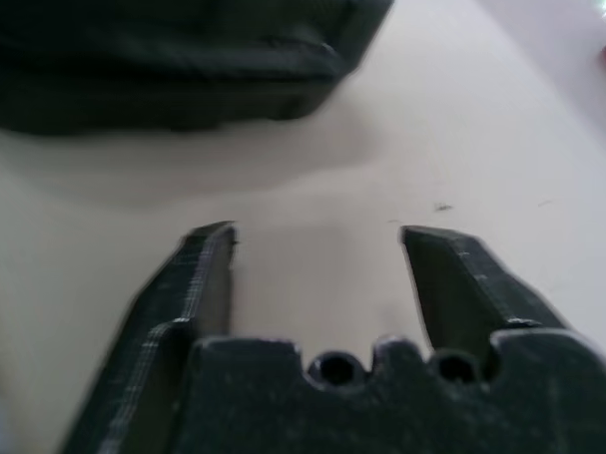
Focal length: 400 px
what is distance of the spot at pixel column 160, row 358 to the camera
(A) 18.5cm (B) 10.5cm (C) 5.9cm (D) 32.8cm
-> (C) 5.9cm
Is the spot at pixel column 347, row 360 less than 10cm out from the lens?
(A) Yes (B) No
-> (A) Yes
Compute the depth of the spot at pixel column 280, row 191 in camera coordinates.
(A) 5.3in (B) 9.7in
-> (A) 5.3in
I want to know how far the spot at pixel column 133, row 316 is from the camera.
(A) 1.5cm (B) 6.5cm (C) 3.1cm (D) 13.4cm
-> (B) 6.5cm
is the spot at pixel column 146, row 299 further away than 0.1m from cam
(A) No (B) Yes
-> (A) No
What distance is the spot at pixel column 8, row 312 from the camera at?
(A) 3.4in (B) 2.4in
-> (A) 3.4in
